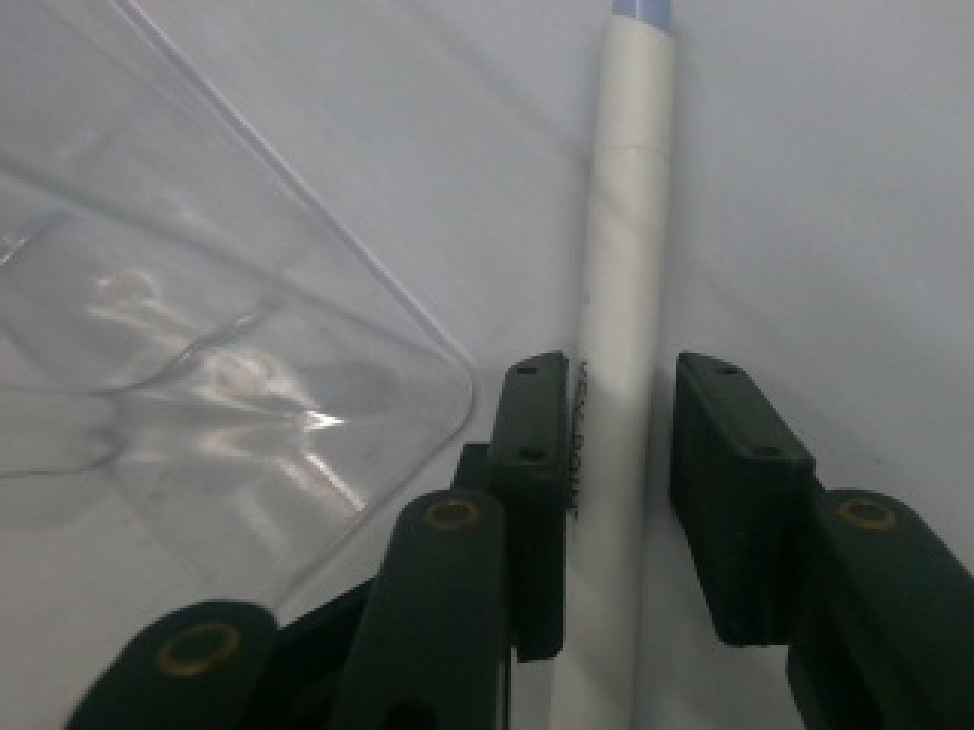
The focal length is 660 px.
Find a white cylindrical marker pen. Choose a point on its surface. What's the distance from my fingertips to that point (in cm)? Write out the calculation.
Where the fingertips would meet: pixel (602, 403), depth ≈ 11.2 cm
White cylindrical marker pen: pixel (634, 107), depth ≈ 10.6 cm
Ahead = object depth - fingertip depth = 10.6 - 11.2 = -0.6 cm
Right of the fingertips ≈ 0.5 cm
Down from the fingertips ≈ -4.8 cm
Total distance = √(ahead² + right² + down²) = √((-0.6)² + 0.5² + (-4.8)²) = 4.9 cm
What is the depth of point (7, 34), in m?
0.13
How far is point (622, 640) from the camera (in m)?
0.09
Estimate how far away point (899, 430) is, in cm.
10.8
